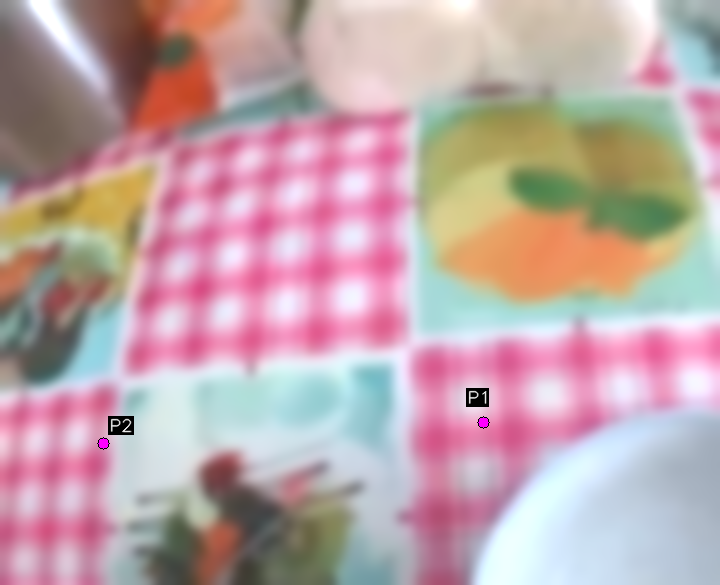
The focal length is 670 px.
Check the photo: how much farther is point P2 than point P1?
About 3.8 cm
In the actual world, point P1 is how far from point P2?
About 15.5 cm
